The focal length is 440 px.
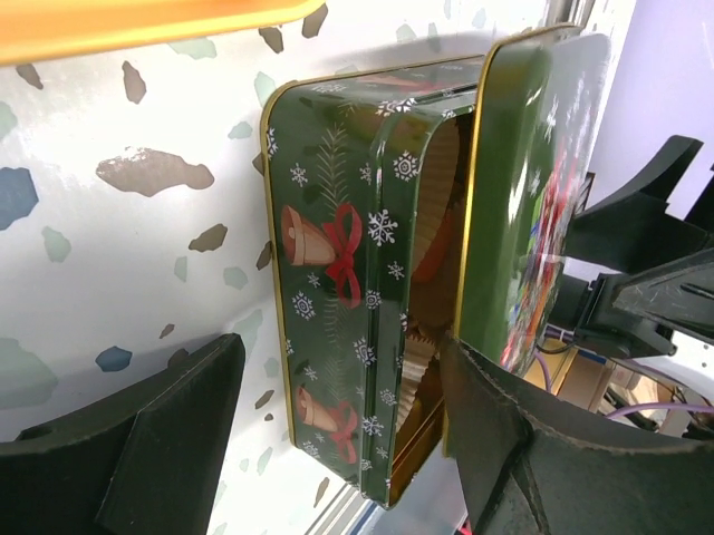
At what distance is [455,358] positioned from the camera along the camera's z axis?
0.415 ft

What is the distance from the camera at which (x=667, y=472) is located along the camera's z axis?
0.045 m

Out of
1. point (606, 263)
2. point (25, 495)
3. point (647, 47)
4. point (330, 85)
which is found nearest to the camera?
point (25, 495)

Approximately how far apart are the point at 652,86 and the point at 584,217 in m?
0.455

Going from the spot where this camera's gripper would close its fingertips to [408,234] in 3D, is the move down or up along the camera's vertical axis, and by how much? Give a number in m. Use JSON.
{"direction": "up", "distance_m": 0.034}

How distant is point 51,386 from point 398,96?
0.115 meters

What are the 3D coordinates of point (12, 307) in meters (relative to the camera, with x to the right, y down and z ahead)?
(-0.076, 0.008, 0.093)

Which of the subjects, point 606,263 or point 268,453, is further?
point 606,263

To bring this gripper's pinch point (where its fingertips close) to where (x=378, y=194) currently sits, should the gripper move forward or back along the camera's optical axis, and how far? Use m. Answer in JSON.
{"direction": "back", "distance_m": 0.035}

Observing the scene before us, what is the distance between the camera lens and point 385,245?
0.392 ft

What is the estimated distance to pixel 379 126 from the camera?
0.109 metres

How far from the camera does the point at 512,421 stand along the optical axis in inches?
3.16

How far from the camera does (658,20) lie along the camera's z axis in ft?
1.857

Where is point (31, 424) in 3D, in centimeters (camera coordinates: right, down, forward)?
(-8.1, 3.7, 10.4)

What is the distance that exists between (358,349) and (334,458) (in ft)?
0.228

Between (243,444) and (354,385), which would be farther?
(243,444)

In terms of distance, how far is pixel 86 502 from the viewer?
0.063 m

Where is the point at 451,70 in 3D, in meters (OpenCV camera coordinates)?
(0.032, -0.074, 0.160)

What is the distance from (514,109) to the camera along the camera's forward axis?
0.378 ft

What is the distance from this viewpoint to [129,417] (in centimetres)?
7.9

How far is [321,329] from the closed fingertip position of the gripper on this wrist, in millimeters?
10

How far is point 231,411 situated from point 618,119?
2.352 ft

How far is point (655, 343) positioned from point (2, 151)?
50.5cm

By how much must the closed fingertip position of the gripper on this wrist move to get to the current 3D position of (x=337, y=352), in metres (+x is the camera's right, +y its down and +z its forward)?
(-0.001, 0.005, 0.006)

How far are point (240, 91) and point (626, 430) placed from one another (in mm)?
120

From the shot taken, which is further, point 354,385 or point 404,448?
point 404,448

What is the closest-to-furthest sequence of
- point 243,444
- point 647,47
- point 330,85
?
point 330,85
point 243,444
point 647,47
